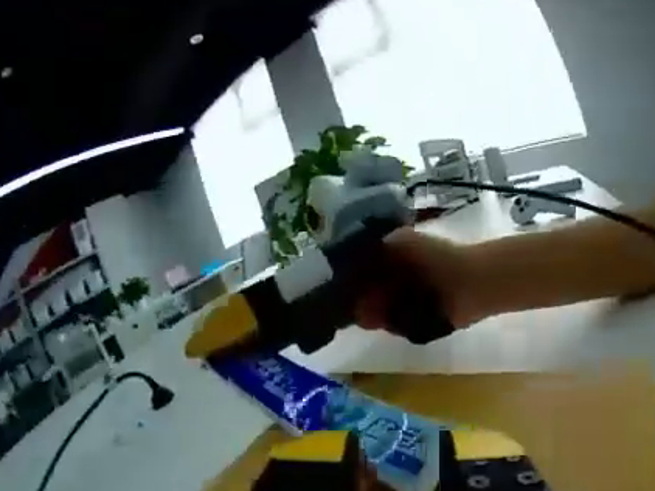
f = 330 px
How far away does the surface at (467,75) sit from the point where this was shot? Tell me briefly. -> The range from the camera to the surface at (467,75) is 1.963 m.
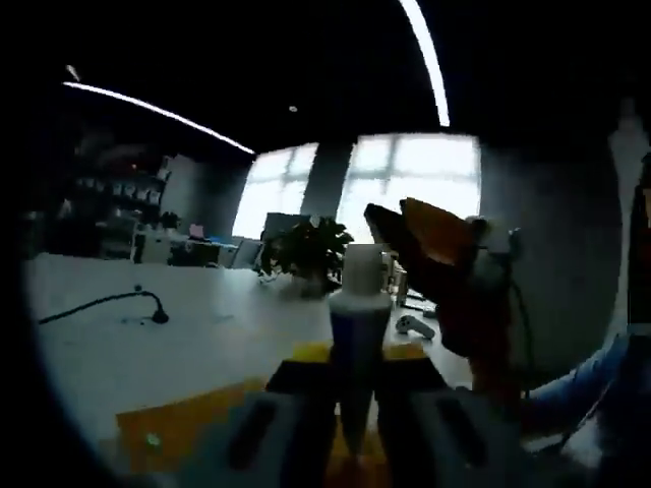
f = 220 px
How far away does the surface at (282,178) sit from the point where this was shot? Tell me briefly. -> The range from the camera to the surface at (282,178) is 3.419 m.
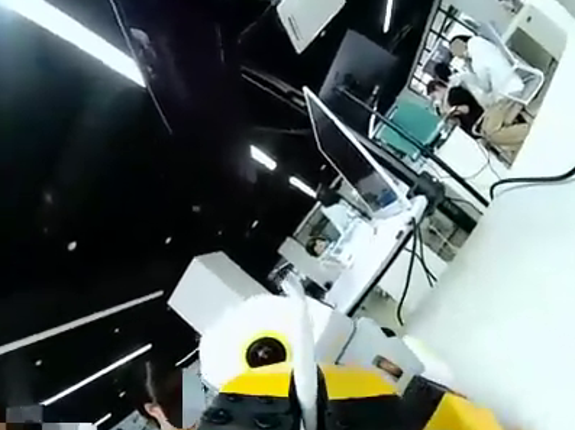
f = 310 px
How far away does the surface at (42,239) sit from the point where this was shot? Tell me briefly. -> The range from the camera to the surface at (42,239) is 2.260 m.
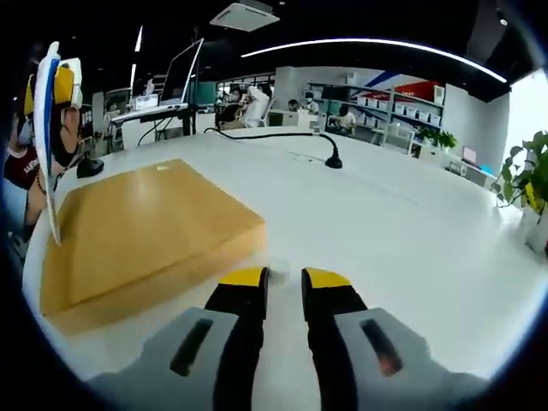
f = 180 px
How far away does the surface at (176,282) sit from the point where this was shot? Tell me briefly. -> The range from the camera to the surface at (176,282) is 0.093 m.
